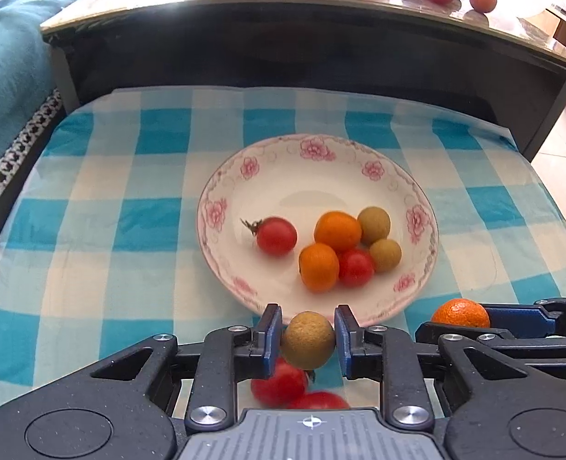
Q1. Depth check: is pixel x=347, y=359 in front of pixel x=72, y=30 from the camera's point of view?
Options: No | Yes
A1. Yes

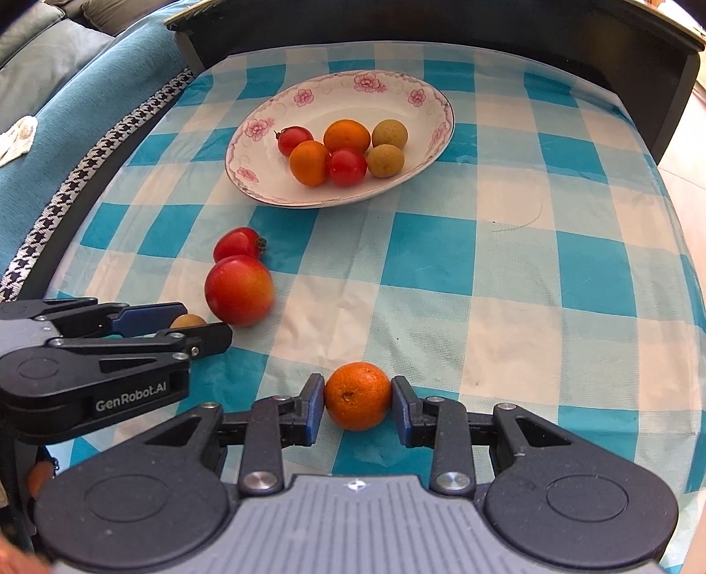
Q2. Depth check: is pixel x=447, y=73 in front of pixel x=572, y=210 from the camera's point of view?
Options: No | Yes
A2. No

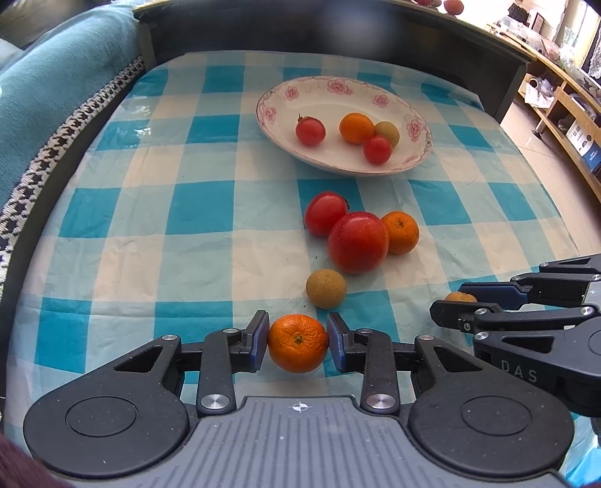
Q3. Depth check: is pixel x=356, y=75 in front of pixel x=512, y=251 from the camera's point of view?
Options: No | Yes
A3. No

